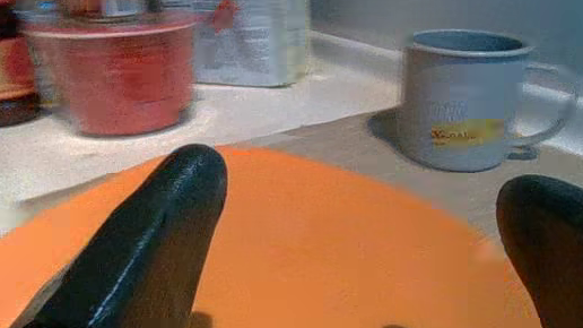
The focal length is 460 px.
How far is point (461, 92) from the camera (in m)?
0.283
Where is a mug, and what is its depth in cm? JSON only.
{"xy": [462, 75], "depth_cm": 27.8}
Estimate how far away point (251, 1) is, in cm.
44.0
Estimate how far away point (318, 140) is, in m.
0.358
